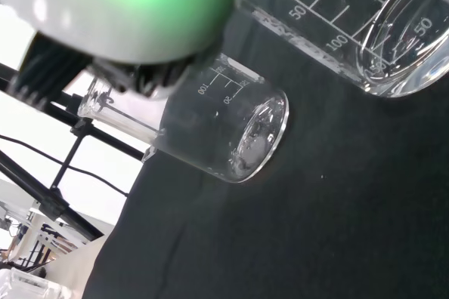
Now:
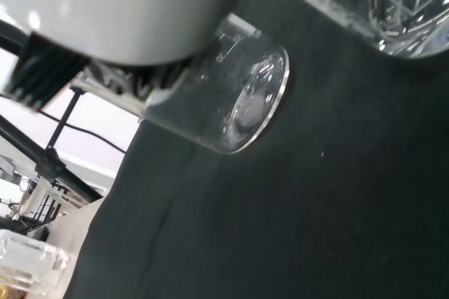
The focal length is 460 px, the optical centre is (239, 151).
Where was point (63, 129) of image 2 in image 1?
[66, 171]
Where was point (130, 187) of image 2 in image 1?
[137, 221]
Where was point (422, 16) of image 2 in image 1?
[398, 65]
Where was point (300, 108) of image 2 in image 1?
[300, 140]
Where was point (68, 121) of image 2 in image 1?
[71, 164]
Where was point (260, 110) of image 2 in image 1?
[263, 146]
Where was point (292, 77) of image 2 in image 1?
[292, 116]
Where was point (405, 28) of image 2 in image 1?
[387, 73]
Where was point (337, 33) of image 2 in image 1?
[330, 78]
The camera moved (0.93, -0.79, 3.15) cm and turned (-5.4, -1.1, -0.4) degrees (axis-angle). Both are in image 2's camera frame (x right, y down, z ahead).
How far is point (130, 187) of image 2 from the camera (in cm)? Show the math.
Same point in image 1: (137, 221)
Lens distortion: small
With the camera's turn undone = (137, 221) rotated by (5.4, 1.1, 0.4) degrees = (147, 176)
Disparity in x = 147 − 130 = 17 px
Pixels from centre = 147 − 239 = -92 px
Depth = (focal length × move right − pixels from centre × move ahead) ÷ disparity = (460 × 0.93 − (-92) × 3.15) ÷ 17 = (427.8 − (-289.8)) ÷ 17 = 717.6 ÷ 17 = 42.2 cm
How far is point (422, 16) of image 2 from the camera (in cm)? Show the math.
Same point in image 1: (398, 65)
Lens distortion: small
With the camera's turn undone = (398, 65) rotated by (5.4, 1.1, 0.4) degrees = (412, 20)
Disparity in x = 412 − 422 = -10 px
Pixels from centre = 412 − 239 = 173 px
Depth = (focal length × move right − pixels from centre × move ahead) ÷ disparity = (460 × 0.93 − 173 × 3.15) ÷ (-10) = (427.8 − 544.95) ÷ (-10) = -117.15 ÷ (-10) = 11.7 cm
